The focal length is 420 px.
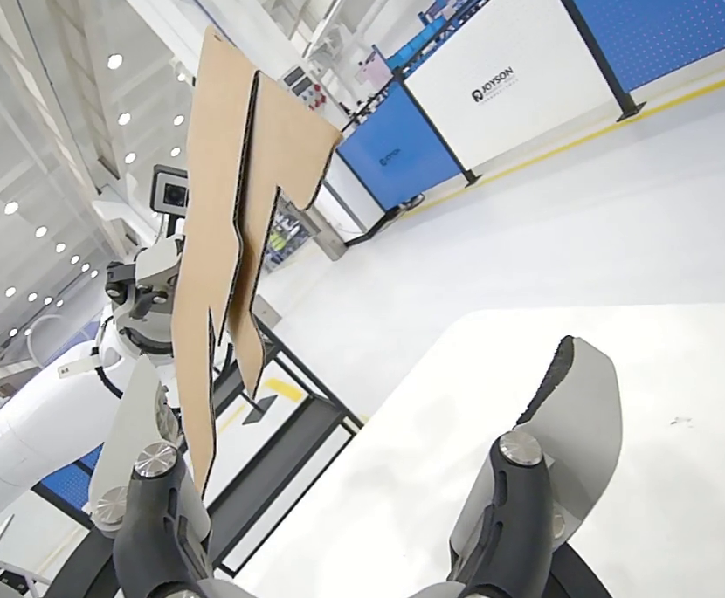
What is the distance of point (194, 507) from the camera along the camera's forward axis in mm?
79

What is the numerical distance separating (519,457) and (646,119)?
2.90 metres

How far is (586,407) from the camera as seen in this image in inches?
3.45

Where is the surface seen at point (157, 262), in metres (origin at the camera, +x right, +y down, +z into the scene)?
(-0.130, -0.020, 0.256)

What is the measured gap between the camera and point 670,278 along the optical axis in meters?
1.41

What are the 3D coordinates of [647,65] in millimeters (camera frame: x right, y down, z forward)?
(1543, -1276, 2371)

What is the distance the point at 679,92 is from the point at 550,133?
1023 millimetres

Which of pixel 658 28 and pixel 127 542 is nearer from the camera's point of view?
pixel 127 542

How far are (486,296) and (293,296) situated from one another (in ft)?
10.41

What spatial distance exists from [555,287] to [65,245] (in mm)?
6228

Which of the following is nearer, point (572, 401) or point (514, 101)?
point (572, 401)

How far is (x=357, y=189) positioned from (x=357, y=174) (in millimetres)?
201

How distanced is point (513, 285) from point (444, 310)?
433 millimetres

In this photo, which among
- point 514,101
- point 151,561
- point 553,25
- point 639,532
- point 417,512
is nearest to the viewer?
point 151,561

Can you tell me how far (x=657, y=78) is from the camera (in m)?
2.38

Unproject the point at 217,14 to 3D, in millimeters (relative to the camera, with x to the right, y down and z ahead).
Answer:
(-1233, -2333, 3584)

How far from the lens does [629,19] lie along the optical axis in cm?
228.8

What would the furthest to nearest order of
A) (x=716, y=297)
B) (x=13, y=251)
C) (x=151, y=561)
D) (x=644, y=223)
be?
(x=13, y=251)
(x=644, y=223)
(x=716, y=297)
(x=151, y=561)

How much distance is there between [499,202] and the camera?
302.6cm

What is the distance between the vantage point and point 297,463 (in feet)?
4.32

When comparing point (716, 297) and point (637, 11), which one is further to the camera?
point (637, 11)

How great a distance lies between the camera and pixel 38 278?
17.817 ft

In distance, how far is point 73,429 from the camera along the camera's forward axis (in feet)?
1.18
